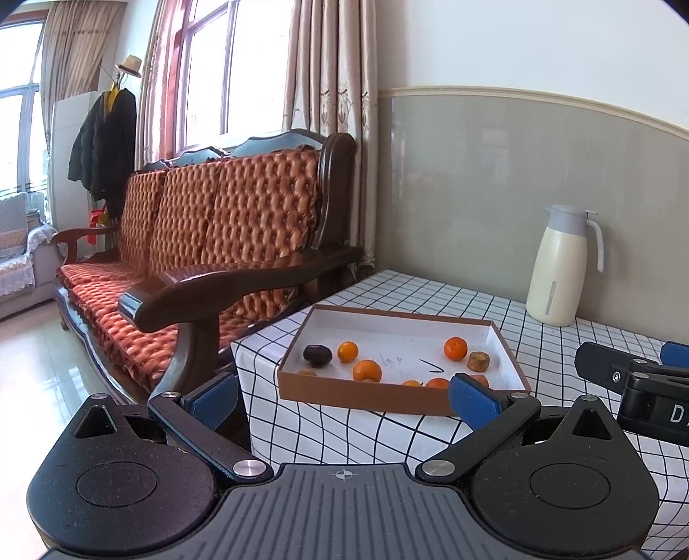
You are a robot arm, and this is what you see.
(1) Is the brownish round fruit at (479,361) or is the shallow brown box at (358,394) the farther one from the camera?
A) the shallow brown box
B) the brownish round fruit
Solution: B
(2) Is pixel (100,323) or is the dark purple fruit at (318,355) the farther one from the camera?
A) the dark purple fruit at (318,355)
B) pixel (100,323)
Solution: B
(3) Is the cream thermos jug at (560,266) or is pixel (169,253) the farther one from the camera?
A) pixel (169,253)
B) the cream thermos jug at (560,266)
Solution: A
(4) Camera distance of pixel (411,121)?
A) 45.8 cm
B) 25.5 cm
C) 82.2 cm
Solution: C
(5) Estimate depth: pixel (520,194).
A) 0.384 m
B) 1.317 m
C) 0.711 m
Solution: C
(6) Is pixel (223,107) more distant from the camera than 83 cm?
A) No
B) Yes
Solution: B
